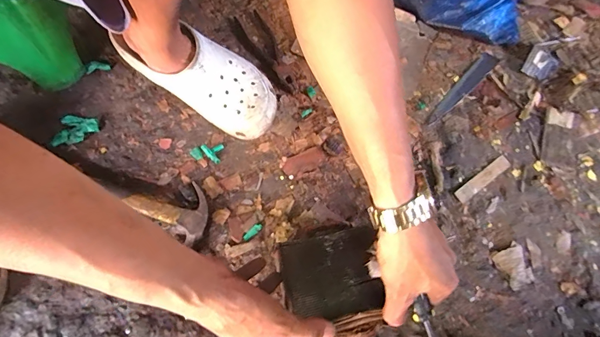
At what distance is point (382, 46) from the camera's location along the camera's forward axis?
287 mm

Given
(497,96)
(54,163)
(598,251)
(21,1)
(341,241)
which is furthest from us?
(497,96)

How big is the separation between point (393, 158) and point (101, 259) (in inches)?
9.11

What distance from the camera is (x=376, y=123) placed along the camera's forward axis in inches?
11.85

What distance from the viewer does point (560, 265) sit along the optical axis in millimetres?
502

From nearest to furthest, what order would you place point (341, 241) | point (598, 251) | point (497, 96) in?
point (341, 241) < point (598, 251) < point (497, 96)

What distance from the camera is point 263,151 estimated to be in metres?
0.550

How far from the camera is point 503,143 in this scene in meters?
0.568

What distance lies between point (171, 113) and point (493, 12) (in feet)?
1.849

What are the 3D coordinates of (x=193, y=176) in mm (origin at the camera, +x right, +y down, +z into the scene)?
(-156, 11, 531)

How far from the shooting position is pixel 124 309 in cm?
45.5

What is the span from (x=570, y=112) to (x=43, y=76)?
806 millimetres

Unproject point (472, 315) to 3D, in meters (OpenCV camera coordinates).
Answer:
(0.221, 0.188, 0.467)

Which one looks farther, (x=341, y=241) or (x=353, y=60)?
(x=341, y=241)

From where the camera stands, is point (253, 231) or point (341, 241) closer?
point (341, 241)

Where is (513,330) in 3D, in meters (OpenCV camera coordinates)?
(0.269, 0.204, 0.460)

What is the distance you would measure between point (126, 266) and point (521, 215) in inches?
20.31

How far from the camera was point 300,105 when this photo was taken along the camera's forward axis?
22.89 inches

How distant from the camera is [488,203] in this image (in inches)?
20.97

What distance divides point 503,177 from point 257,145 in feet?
1.228

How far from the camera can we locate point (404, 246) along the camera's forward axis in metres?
0.314

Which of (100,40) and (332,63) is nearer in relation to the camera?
(332,63)

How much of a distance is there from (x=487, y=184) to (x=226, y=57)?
0.432 metres
